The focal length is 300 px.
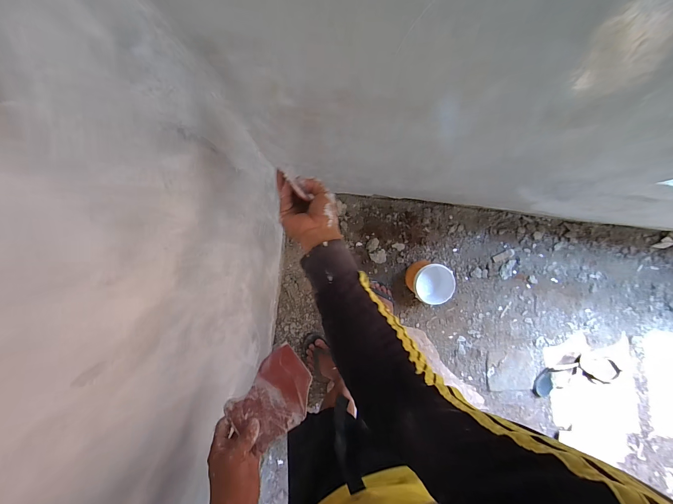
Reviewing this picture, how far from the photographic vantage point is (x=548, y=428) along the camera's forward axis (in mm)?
1289

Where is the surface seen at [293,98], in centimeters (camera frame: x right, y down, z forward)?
(-6.3, -22.7, 44.2)

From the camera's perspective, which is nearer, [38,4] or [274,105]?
[38,4]

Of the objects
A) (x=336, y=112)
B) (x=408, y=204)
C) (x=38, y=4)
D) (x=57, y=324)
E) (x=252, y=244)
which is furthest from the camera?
(x=408, y=204)

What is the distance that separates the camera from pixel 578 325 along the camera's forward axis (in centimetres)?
126.0

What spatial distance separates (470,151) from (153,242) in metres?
0.565

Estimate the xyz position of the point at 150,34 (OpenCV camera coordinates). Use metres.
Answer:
(-0.188, -0.220, 0.303)

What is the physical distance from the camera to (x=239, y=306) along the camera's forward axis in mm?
714

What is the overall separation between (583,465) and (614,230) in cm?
145.8

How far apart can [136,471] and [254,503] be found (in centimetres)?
16.6

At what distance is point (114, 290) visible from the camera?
29.9 centimetres

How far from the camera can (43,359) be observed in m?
0.232

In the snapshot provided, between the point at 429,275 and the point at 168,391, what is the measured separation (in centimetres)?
103.2

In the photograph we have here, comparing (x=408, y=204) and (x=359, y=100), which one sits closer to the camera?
(x=359, y=100)

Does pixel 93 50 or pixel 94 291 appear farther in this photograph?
pixel 94 291

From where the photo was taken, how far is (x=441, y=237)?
1.249m

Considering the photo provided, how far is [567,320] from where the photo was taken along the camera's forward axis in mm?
1269

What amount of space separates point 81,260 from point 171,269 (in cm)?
14.2

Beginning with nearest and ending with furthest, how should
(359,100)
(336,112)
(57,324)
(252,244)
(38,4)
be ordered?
(38,4)
(57,324)
(359,100)
(336,112)
(252,244)

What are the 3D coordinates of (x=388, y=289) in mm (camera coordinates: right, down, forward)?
(222, 158, 1276)

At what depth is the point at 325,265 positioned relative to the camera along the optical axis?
42.4cm

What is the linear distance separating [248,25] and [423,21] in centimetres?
17.1

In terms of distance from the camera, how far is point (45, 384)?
0.775 feet
